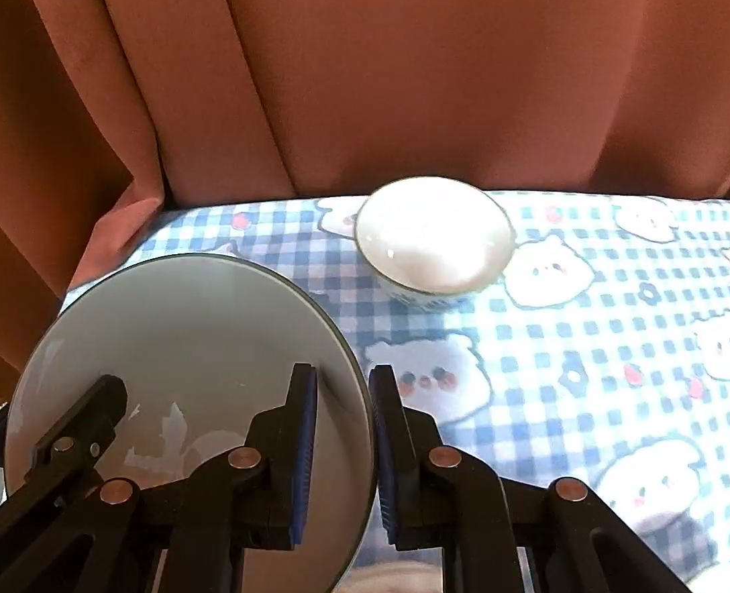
Question: Estimate the true distance between the surface at <629, 166> and the bowl at <435, 237>.
Answer: Estimated: 10.7 inches.

Question: Estimate the true distance between the surface at <19, 428> and the surface at <298, 192>.
Answer: Estimated: 14.6 inches.

Question: Estimate the true distance between the surface at <336, 99> and the surface at <253, 349>.
Answer: Estimated: 10.8 inches.

Question: Estimate the true distance between the surface at <126, 456> and the surface at <19, 84>.
Answer: Estimated: 15.5 inches.

Question: Let me know the depth of the surface at <253, 349>.
Answer: 5.3 inches.

Question: What depth does the camera see the bowl at <435, 237> at?
Answer: Somewhere near 14.0 inches.

Question: how much behind the surface at <126, 456> is the surface at <629, 166>
Answer: 10.3 inches behind.

Question: Estimate the camera's range to the surface at <19, 84>.
Answer: Around 10.3 inches.

